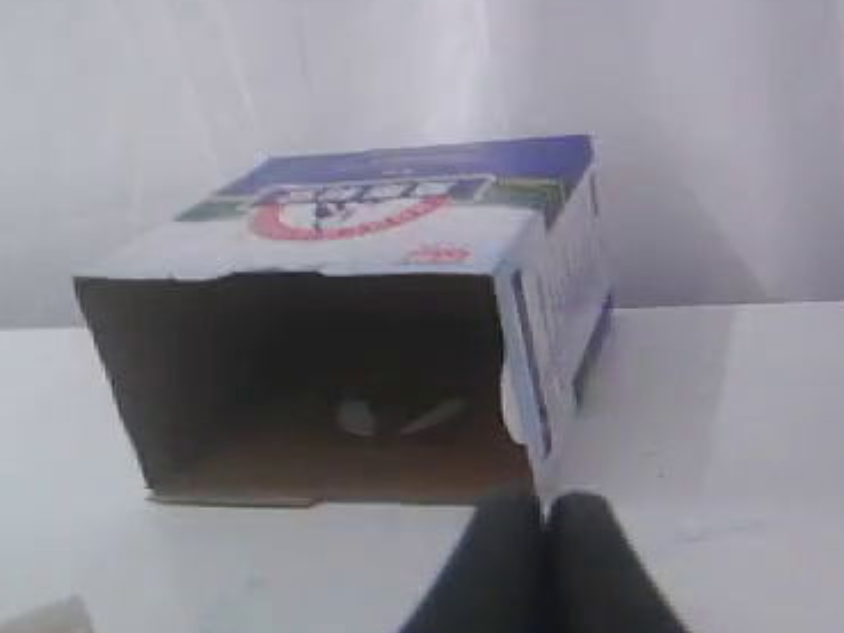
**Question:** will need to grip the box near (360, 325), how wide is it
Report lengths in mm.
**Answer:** 311 millimeters

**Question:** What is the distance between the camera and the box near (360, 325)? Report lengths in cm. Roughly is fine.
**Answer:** 80 centimeters

